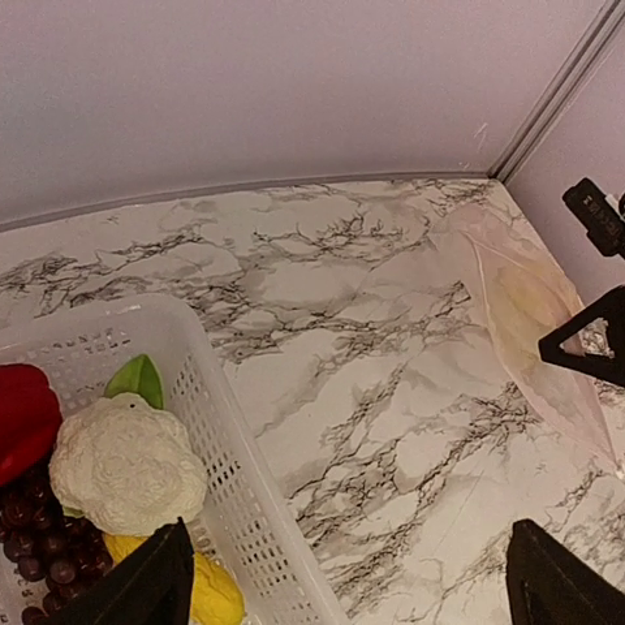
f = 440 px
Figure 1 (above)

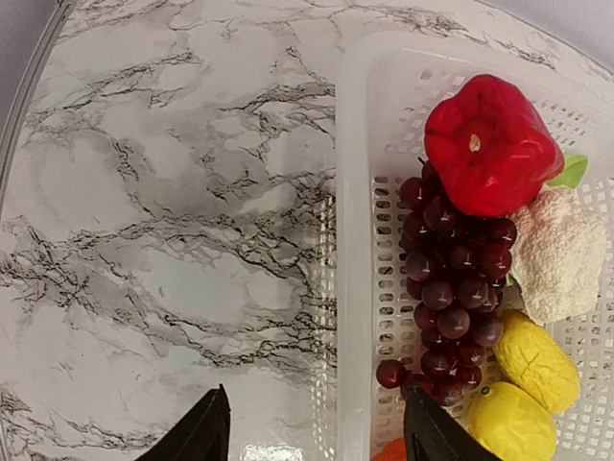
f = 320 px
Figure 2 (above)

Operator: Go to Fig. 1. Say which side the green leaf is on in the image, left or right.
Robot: Left
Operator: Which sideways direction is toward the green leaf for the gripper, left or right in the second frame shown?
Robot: Right
